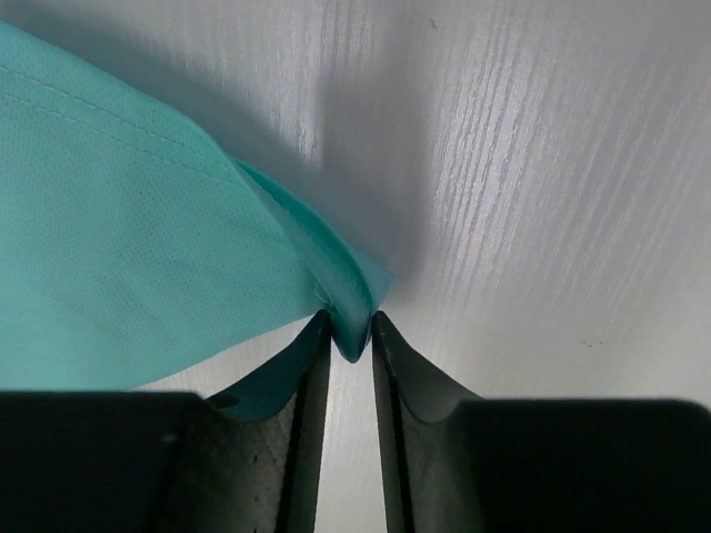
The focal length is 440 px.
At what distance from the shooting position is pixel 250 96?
0.404ft

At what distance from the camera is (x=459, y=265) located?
0.480ft

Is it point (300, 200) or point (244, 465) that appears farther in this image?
point (300, 200)

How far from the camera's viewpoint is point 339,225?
142mm

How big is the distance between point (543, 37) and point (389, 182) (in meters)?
0.055

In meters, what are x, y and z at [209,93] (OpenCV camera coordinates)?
(-0.042, -0.049, 0.123)

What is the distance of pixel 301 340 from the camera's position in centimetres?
11.2

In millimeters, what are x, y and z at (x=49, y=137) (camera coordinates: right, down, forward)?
(-86, -36, 120)

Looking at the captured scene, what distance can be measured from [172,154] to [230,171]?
0.017m

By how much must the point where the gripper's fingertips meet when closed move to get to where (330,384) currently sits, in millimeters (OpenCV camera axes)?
(-8, 31, 31)

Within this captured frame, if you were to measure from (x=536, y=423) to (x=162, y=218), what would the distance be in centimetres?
12.7

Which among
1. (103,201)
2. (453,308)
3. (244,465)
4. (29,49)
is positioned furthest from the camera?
(453,308)

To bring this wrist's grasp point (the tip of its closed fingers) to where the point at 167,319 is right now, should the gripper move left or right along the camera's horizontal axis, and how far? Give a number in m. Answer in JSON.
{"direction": "left", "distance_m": 0.065}

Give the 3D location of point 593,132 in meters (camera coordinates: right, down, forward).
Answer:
(0.066, -0.037, 0.121)

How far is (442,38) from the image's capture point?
112 millimetres

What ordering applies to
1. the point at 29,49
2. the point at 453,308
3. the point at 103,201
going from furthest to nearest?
1. the point at 453,308
2. the point at 103,201
3. the point at 29,49

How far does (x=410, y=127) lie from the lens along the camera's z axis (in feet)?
0.407

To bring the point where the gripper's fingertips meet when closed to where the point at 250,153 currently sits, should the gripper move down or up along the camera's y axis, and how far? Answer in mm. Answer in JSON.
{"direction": "up", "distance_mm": 52}

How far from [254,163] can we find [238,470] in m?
0.102

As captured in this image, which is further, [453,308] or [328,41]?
[453,308]

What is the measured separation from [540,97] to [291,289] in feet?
0.307

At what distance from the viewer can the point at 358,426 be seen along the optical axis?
193 millimetres

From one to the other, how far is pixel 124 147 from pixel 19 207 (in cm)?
4.2

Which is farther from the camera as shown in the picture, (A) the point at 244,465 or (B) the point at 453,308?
(B) the point at 453,308

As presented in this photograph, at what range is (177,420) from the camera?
0.107 ft

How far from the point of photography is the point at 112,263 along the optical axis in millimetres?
143

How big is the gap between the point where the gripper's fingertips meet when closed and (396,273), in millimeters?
22
